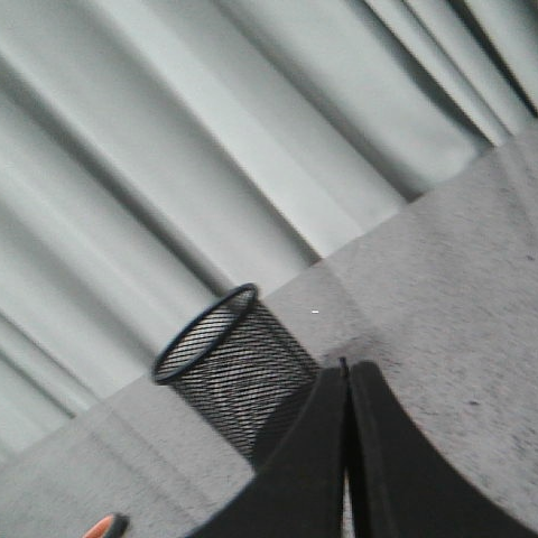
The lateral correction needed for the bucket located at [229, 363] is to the left.
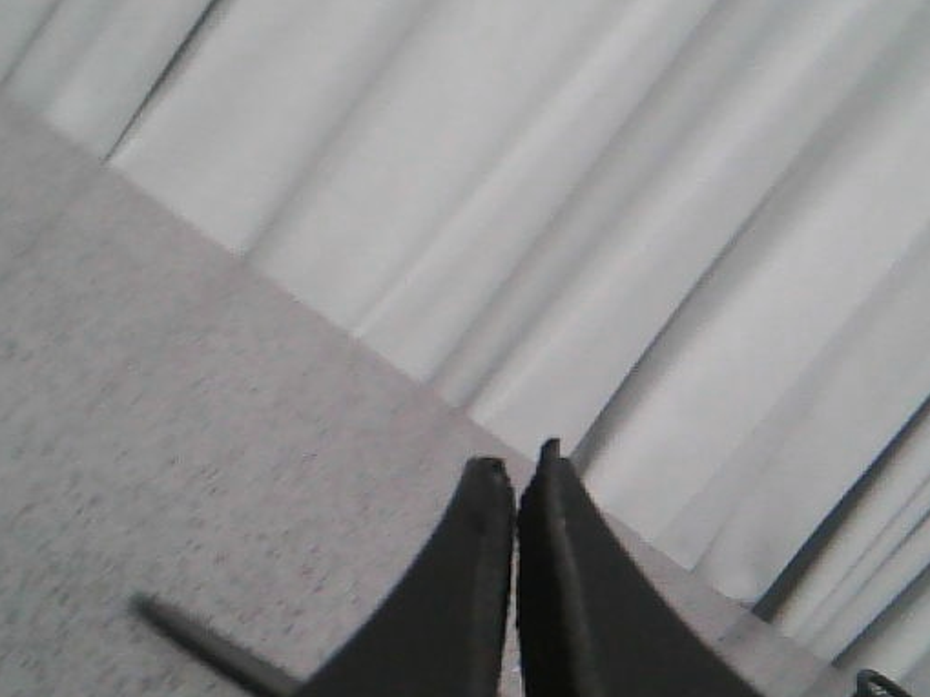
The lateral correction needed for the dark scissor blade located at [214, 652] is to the left.
